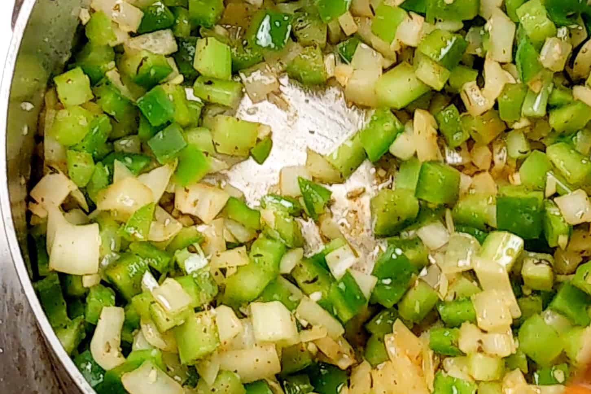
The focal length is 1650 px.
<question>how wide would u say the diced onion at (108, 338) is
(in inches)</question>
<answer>That'd be about 0.3 in.</answer>
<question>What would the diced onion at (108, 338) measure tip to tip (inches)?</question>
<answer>It measures roughly 0.8 in.</answer>
